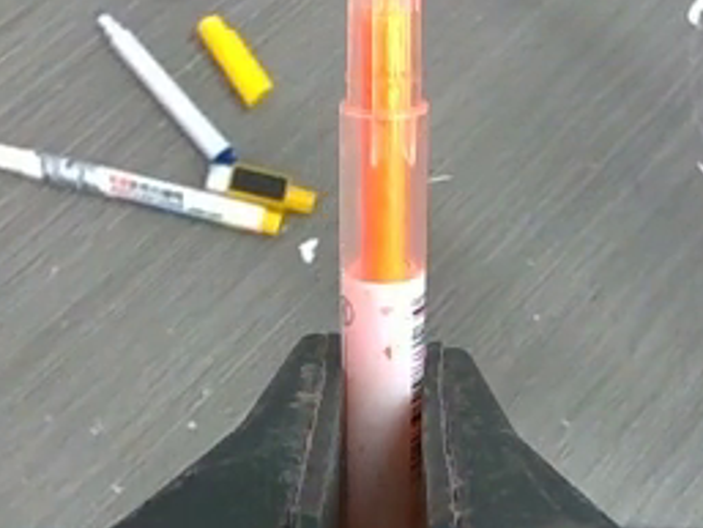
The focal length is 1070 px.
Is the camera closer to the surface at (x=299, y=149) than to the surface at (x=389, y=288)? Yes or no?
no
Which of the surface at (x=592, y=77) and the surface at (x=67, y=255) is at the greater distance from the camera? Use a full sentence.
Comparing the surface at (x=67, y=255) and the surface at (x=592, y=77), the more distant object is the surface at (x=592, y=77).
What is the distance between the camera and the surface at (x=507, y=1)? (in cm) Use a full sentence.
From the look of it, the surface at (x=507, y=1) is 48.7 cm from the camera.
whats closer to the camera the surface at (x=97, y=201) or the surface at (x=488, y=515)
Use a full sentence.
Comparing how far the surface at (x=97, y=201) and the surface at (x=488, y=515) are from the camera, the nearer is the surface at (x=488, y=515).
